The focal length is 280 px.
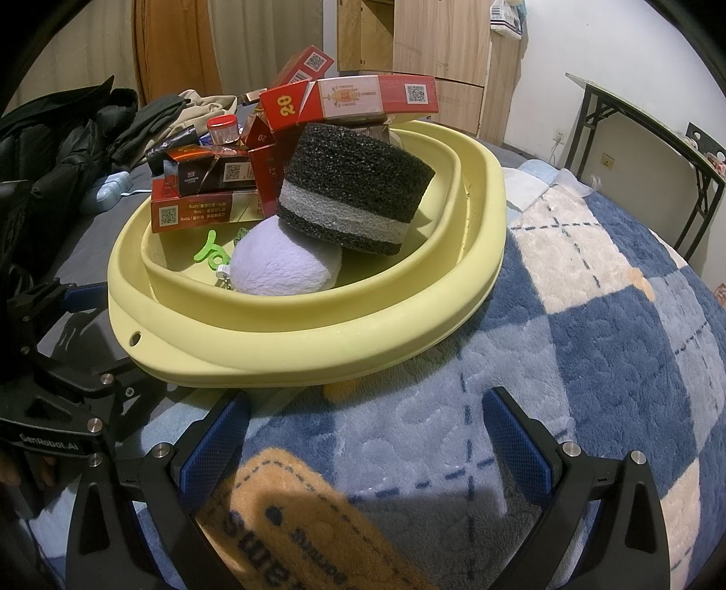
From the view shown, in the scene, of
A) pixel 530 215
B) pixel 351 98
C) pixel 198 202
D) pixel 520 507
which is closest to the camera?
pixel 520 507

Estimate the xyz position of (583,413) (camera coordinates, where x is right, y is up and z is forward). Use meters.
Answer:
(0.099, -0.044, 0.090)

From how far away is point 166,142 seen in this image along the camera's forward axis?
0.246 meters

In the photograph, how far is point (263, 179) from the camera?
0.481ft

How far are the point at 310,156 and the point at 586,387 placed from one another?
16.1 centimetres

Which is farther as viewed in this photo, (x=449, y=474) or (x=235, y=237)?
(x=235, y=237)

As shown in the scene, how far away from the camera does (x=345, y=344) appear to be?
0.264 ft

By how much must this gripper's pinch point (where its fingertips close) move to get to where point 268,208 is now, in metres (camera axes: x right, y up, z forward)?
(-0.061, 0.103, 0.030)

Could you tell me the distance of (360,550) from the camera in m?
0.072

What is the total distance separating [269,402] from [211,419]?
2.9 centimetres

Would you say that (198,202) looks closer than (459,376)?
No

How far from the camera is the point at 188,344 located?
0.266 feet

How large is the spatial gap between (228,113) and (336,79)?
454 mm

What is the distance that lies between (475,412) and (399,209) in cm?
9.0

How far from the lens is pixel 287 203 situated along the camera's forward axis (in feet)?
0.369

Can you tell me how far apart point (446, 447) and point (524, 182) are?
0.728ft

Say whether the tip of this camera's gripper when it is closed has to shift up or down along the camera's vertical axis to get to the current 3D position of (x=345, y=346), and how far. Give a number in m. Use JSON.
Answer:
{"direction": "up", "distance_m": 0.027}

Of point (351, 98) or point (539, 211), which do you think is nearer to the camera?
point (351, 98)

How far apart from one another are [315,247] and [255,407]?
2.89 inches

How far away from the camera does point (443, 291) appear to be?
89 millimetres

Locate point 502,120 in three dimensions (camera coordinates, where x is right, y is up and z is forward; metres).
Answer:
(0.945, 1.318, 1.366)

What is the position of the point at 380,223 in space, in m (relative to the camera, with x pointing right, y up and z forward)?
(0.007, 0.039, 0.114)

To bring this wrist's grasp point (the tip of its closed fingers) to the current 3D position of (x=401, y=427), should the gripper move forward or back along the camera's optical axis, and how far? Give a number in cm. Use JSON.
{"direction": "back", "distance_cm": 3.1}

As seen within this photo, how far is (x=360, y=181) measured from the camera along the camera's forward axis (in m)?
0.101

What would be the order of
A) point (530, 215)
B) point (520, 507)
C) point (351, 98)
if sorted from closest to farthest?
point (520, 507) < point (351, 98) < point (530, 215)

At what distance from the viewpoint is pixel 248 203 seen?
0.163 meters

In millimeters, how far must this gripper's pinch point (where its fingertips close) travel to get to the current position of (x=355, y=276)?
56
